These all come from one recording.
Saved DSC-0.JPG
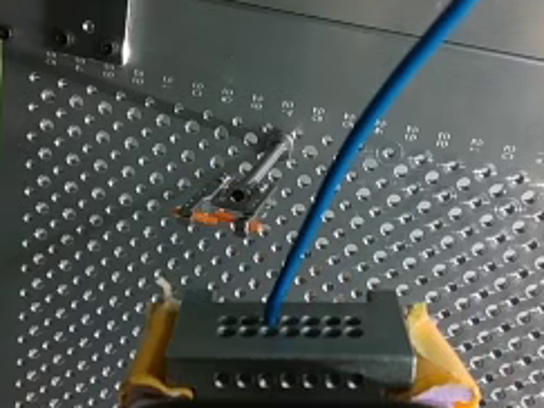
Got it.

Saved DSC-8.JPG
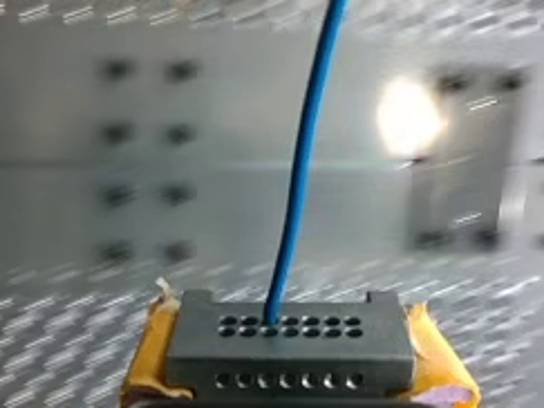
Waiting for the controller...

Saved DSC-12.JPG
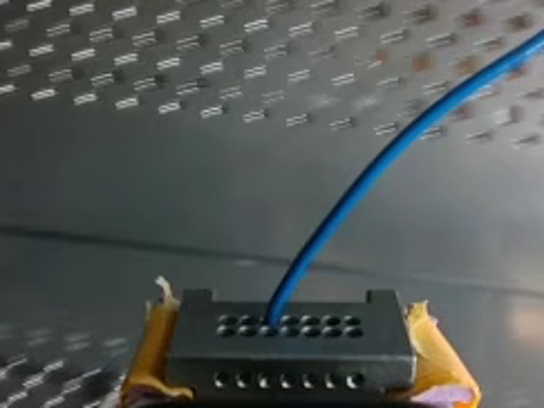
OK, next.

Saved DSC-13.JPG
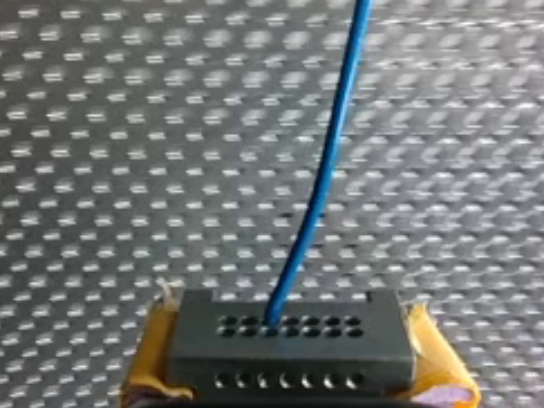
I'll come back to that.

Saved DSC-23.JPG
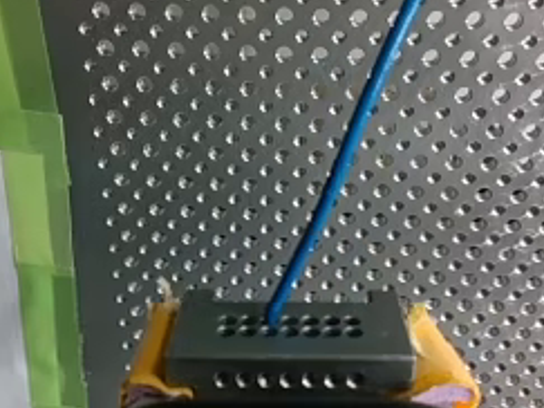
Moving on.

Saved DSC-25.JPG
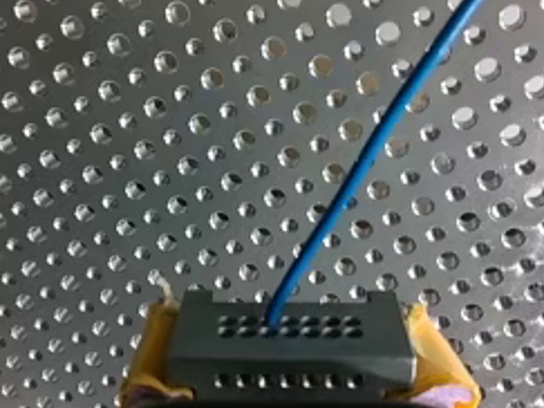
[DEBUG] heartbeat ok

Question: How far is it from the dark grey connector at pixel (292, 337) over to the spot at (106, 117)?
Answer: approximately 19.2 centimetres

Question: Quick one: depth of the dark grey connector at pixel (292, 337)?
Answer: approximately 12.4 centimetres

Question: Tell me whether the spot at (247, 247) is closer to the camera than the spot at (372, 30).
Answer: no

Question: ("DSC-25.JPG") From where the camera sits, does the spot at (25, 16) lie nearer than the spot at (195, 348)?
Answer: no

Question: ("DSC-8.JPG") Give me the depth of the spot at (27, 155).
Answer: approximately 33.3 centimetres

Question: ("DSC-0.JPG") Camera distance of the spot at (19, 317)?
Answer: approximately 51.2 centimetres

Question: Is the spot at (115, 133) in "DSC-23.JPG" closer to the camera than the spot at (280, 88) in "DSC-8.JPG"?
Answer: no

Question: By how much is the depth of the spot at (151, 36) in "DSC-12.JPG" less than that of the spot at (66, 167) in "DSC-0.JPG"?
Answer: 16.1 centimetres

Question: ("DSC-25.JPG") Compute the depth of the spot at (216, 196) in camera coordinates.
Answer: approximately 29.7 centimetres

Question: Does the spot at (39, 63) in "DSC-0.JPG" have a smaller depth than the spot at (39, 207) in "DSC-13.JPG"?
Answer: no

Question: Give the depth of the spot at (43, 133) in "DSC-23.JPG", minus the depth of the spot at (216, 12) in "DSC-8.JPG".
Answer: 7.7 centimetres

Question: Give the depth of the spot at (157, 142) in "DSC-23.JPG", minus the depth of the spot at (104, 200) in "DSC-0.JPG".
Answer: -6.7 centimetres

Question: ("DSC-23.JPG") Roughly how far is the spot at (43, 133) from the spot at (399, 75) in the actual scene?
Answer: approximately 21.2 centimetres

